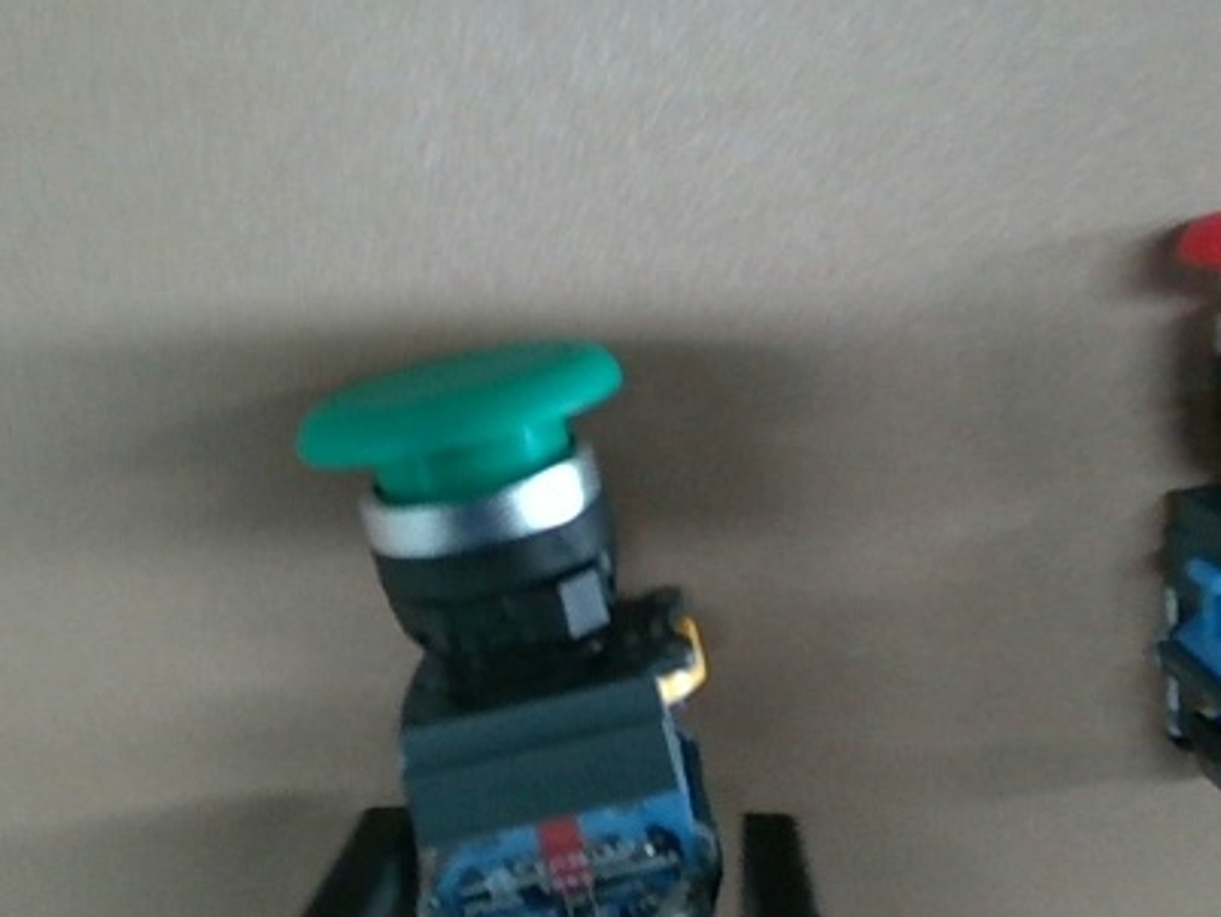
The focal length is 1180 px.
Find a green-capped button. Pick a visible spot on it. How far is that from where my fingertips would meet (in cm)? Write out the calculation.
Where the fingertips would meet: pixel (586, 881), depth: about 16.4 cm
Green-capped button: pixel (460, 414), depth: about 13.5 cm
Ahead = object depth - fingertip depth = 13.5 - 16.4 = -2.9 cm
Right of the fingertips: about -1.2 cm
Down from the fingertips: about -6.4 cm
Distance = sqrt(ahead^2 + right^2 + down^2) = sqrt((-2.9)^2 + (-1.2)^2 + (-6.4)^2) = 7.1 cm
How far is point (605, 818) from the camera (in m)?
0.141
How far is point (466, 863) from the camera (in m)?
0.140
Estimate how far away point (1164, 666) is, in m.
0.165
